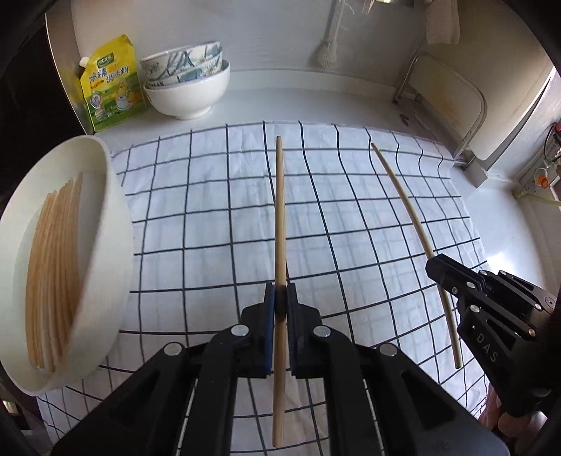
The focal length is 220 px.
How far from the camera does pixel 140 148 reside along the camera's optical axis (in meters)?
0.23

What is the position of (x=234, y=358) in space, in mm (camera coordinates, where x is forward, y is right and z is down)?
(63, -15, 42)

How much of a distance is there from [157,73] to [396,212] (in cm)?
34.5

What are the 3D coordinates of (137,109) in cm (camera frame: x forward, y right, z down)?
(28.1, -26.4, -23.1)

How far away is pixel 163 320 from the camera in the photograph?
15.6 cm

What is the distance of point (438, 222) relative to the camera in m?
0.23

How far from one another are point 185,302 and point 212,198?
0.11 metres

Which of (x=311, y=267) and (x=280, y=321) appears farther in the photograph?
(x=311, y=267)

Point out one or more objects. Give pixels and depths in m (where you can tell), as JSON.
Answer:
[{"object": "checked cloth", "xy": [210, 228], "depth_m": 0.199}, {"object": "white tub", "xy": [116, 225], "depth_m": 0.127}, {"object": "wooden chopstick", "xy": [279, 210], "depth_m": 0.145}, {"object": "yellow pouch", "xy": [109, 84]}]

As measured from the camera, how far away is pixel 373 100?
37.1cm

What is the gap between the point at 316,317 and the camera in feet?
0.29

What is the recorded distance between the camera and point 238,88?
0.33m

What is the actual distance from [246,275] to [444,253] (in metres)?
0.24

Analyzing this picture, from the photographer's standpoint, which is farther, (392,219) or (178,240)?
(392,219)

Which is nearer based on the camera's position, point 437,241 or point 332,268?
point 332,268

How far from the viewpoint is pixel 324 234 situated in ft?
0.68

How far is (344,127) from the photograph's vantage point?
25.1cm

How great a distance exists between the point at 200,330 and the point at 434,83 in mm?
529
